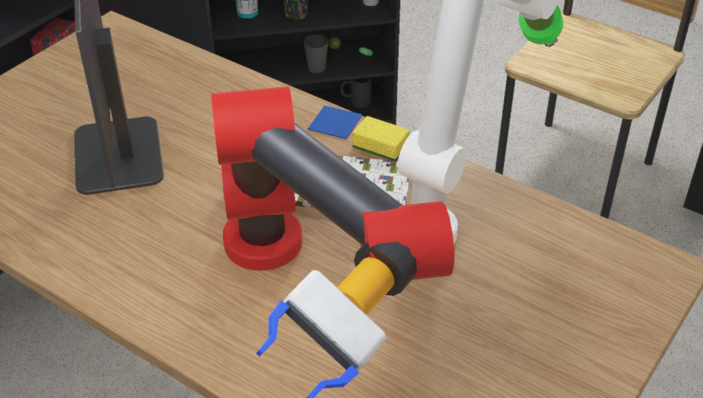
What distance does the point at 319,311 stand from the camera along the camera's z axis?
1.250m

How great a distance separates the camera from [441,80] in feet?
5.079

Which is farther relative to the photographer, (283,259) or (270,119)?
(283,259)

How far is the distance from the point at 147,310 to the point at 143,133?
0.486 meters

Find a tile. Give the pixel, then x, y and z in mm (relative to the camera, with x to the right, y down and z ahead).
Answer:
(335, 122), at (-34, -162, 2022)

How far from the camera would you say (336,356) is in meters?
1.249

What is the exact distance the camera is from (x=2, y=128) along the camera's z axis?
6.615ft

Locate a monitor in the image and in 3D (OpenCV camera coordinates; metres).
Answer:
[105, 93], at (-0.460, -0.198, 1.798)

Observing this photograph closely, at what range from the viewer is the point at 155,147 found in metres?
1.951

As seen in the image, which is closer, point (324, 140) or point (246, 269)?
point (246, 269)

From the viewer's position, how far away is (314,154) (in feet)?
4.579

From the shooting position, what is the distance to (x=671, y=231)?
3057 mm

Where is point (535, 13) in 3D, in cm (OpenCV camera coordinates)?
(32.4, -32.5, 168.4)

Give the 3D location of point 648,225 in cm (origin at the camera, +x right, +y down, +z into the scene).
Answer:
(95.3, 8.6, 307.8)

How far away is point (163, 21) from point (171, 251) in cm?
117.4

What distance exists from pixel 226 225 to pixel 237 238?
4.1 cm

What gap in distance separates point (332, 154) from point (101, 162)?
0.690 metres

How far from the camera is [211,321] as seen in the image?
161.6 cm

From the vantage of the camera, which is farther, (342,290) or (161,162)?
(161,162)
